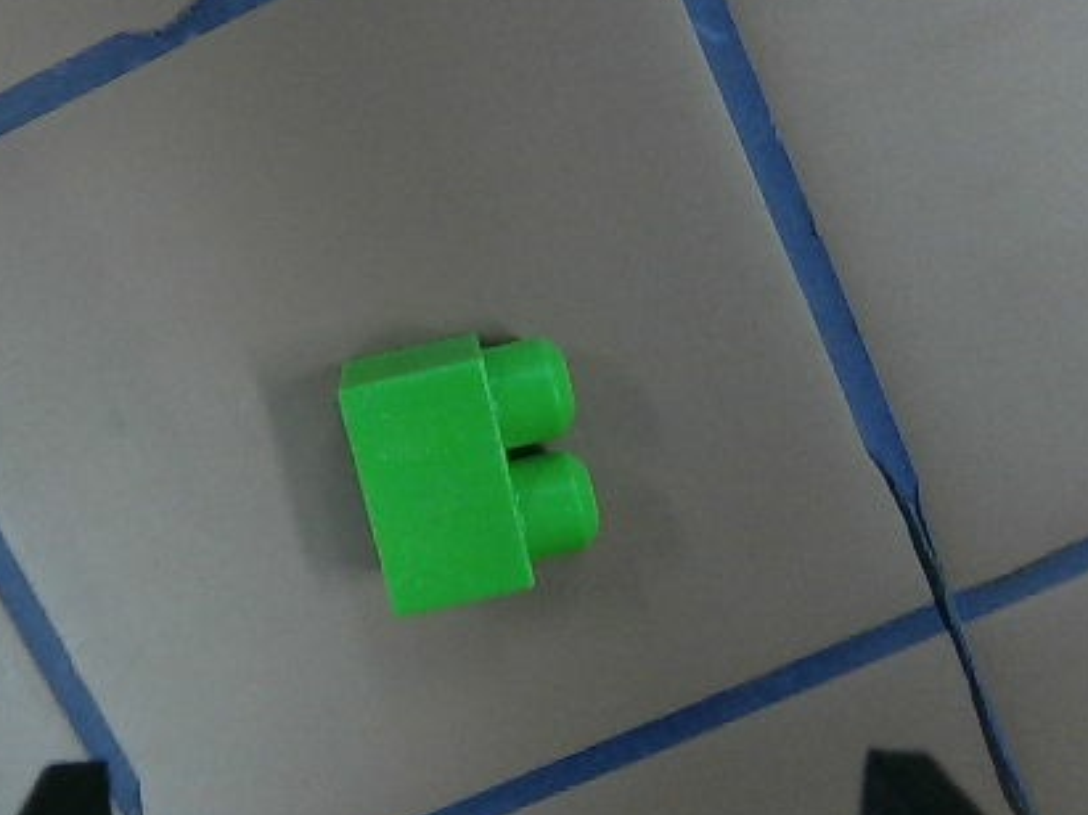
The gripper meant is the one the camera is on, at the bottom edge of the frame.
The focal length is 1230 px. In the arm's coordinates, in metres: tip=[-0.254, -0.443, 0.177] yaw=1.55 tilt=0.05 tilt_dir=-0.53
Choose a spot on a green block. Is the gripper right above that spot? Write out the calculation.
Green block: at (451, 474)
Going straight down, the gripper lands at: (452, 477)
Gap right in the picture: about 0.000 m
Gap up in the picture: about 0.001 m
Picture right, in the arm's axes = (cos(yaw), sin(yaw)) = (cos(1.55), sin(1.55)) = (0.021, 1.000)
Picture up, in the arm's axes = (-sin(yaw), cos(yaw)) = (-1.000, 0.021)
Move = gap right * picture right + gap up * picture up = 0.000 * (0.021, 1.000) + 0.001 * (-1.000, 0.021) = (-0.001, 0.000) m
New position = tip + move = (-0.254, -0.443) + (-0.001, 0.000) = (-0.255, -0.443) m
Length of the move = sqrt((-0.001)^2 + 0.000^2) = 0.001 m
Lined up (within 0.02 m)? 0.001 < 0.02, so yes
